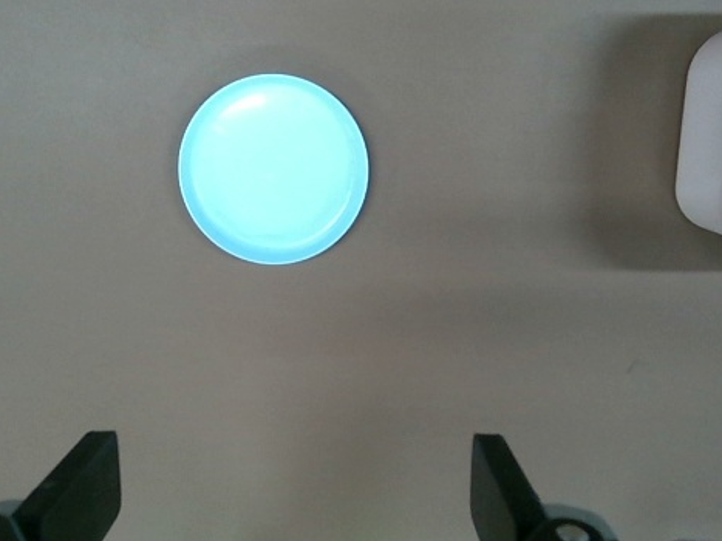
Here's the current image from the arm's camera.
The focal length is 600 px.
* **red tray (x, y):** red tray not visible
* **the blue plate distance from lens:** 23 inches
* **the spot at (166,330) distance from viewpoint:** 25 inches
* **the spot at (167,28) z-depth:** 22 inches
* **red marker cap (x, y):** not in frame
